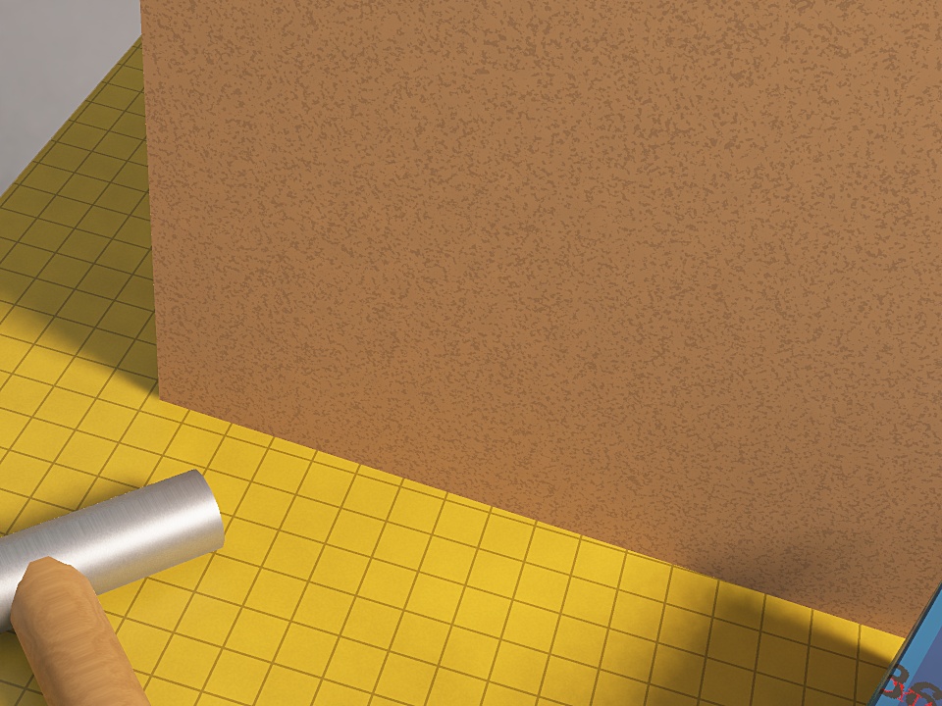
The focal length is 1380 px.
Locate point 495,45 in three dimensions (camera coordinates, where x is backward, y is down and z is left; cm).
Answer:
(-35.2, -7.9, -0.6)

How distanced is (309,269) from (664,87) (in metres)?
0.132

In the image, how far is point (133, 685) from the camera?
1.255 feet

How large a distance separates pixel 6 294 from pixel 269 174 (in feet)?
0.534

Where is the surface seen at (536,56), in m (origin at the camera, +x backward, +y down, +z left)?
(-0.351, -0.075, -0.017)

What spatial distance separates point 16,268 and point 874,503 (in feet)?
1.063

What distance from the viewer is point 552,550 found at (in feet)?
1.514

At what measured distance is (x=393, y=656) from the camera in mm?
425

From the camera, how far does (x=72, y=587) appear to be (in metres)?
0.399

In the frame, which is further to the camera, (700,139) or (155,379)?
(155,379)

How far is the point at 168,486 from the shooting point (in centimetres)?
42.7

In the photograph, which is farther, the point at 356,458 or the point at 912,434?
the point at 356,458

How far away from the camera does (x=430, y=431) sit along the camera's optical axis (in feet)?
1.496

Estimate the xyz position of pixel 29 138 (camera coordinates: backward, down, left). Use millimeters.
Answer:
(-1672, -260, 534)

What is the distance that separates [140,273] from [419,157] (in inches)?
7.43

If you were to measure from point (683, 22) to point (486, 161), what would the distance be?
70mm

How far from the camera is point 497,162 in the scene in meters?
0.376

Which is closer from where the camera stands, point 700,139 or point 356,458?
point 700,139

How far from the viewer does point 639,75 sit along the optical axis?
346mm

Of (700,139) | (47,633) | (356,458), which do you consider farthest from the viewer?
(356,458)

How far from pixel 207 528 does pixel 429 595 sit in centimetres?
7.4

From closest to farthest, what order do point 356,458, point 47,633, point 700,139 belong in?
point 700,139
point 47,633
point 356,458

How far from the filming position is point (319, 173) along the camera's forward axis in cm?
39.7
